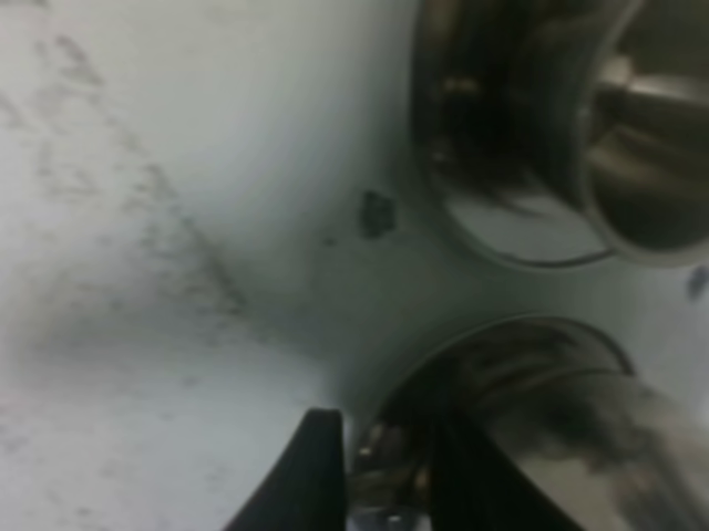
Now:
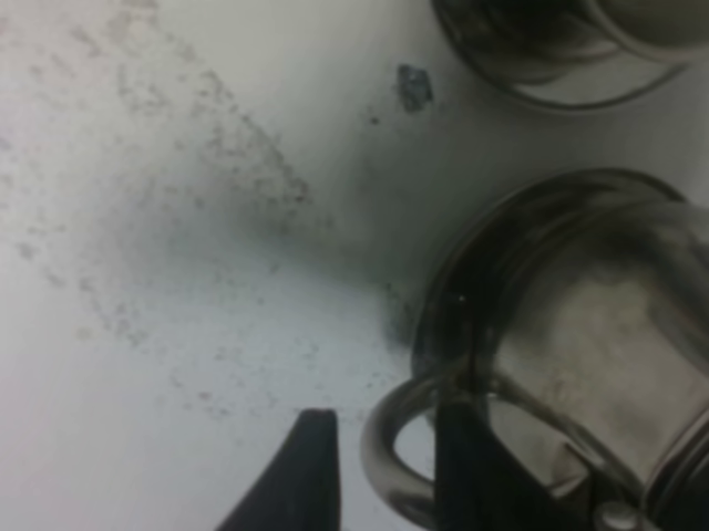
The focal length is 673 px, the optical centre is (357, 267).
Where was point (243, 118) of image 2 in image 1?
[184, 221]
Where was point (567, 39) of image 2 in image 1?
[538, 196]
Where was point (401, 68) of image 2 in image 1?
[368, 194]
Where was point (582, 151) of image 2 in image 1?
[527, 300]
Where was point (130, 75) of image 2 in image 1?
[58, 156]
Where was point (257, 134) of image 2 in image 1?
[197, 239]
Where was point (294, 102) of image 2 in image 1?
[245, 212]
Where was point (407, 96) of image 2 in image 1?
[367, 221]
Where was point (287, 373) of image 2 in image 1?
[176, 493]
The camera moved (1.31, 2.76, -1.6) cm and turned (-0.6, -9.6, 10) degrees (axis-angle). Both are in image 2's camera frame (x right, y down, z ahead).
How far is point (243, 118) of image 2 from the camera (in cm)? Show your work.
Same point in image 1: (184, 221)
Lens distortion: small
Corrected for the turn = (184, 221) rotated by (0.6, 9.6, -10) degrees = (294, 236)
Parallax in y = 236 - 118 = 118 px
Pixels from centre = 236 - 267 = -31 px
Depth = (focal length * move down - pixels from centre * move ahead) / parallax = (673 * 2.76 - (-31) * (-1.6)) / 118 = (1857.48 - 49.6) / 118 = 1807.88 / 118 = 15.3 cm
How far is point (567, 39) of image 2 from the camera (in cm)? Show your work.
Same point in image 1: (538, 196)
Lens distortion: small
Corrected for the turn = (538, 196) rotated by (0.6, 9.6, -10) degrees = (648, 142)
Parallax in y = 142 - 39 = 103 px
Pixels from centre = 142 - 267 = -125 px
Depth = (focal length * move down - pixels from centre * move ahead) / parallax = (673 * 2.76 - (-125) * (-1.6)) / 103 = (1857.48 - 200) / 103 = 1657.48 / 103 = 16.1 cm
